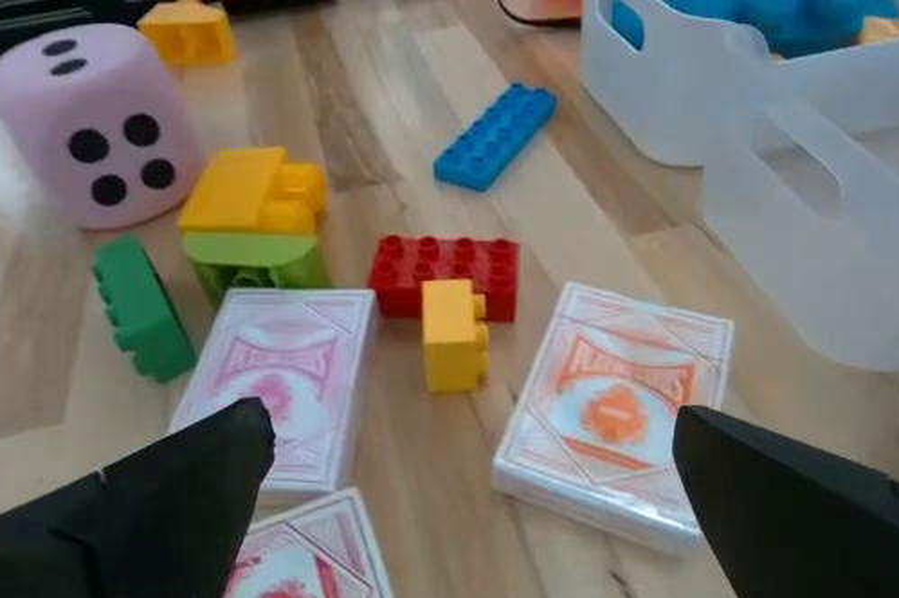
### If objects were handed over in order from the top of the image to the bottom, which of the small yellow block at (456, 335) or the blue block at (472, 163) would be handed over last?
the small yellow block

### If the image were flipped left-to-right, on which side of the green block at (152, 335) would the red block at (411, 260) be, left or right?
left

### Which direction, right or left, in the image should the small yellow block at (456, 335) be carried to place it onto the green block at (152, 335)?
left

